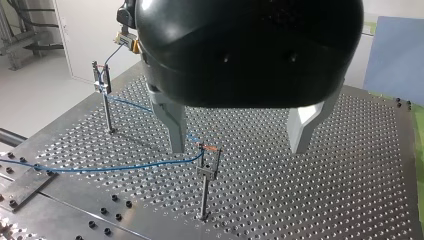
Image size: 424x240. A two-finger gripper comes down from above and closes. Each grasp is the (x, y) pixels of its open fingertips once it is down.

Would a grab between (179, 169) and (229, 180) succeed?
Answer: No

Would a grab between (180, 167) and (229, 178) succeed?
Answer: No

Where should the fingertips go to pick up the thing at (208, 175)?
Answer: [[188, 169], [229, 153]]

